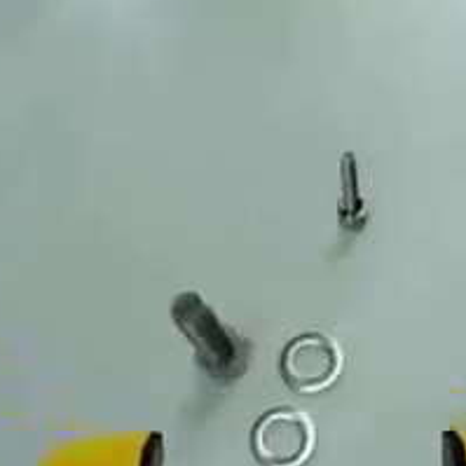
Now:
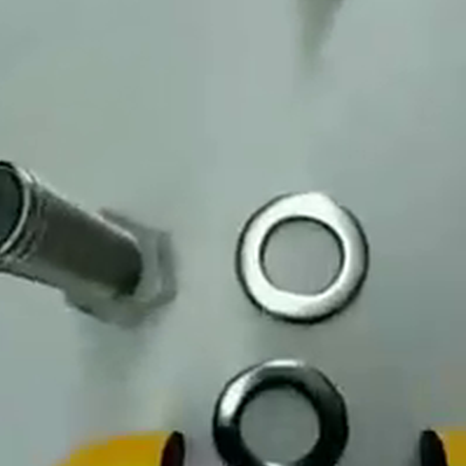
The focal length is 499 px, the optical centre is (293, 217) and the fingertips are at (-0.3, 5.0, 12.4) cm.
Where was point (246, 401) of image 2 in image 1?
[267, 431]
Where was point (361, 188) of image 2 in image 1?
[358, 341]
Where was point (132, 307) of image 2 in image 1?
[225, 373]
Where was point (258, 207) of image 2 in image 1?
[295, 337]
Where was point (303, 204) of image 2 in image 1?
[320, 341]
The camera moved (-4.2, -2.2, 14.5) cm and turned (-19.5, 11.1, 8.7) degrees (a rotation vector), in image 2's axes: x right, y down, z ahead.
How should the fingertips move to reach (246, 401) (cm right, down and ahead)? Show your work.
In image 1: (267, 431)
Lens distortion: too large to triangulate
Estimated depth: about 13.1 cm
Right of the camera: about -1.3 cm
Down from the camera: about 5.1 cm
From the fingertips = (right, down, depth) - fingertips = (-1.3, 5.1, 13.1) - (-0.3, 5.0, 12.4) = (-1.0, 0.1, 0.7) cm
If I closed now, would that point be between the fingertips? maybe
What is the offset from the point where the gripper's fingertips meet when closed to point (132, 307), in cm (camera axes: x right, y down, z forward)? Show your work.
In image 1: (225, 373)
Lens distortion: too large to triangulate
Estimated depth: about 14.0 cm
Right of the camera: about -4.8 cm
Down from the camera: about 2.7 cm
From the fingertips = (right, down, depth) - fingertips = (-4.8, 2.7, 14.0) - (-0.3, 5.0, 12.4) = (-4.5, -2.3, 1.6) cm
If I closed now, would that point be between the fingertips? no
